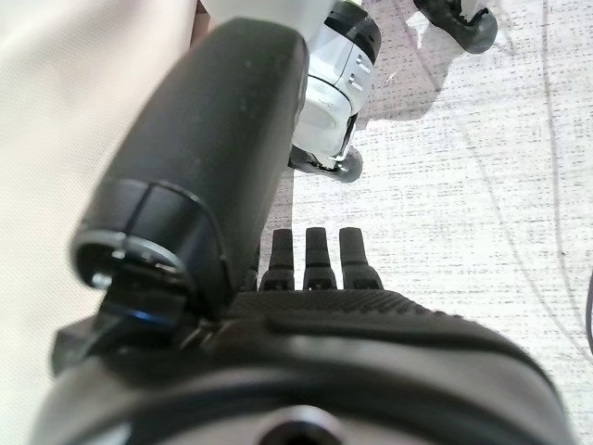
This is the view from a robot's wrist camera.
what depth is pixel (299, 168) at
Answer:
approx. 61.6 cm
Along the viewing direction, how far away is pixel (568, 266)?
Answer:
approx. 49.2 cm
Can you measure pixel (512, 79) to pixel (304, 222)?
Answer:
approx. 47.6 cm
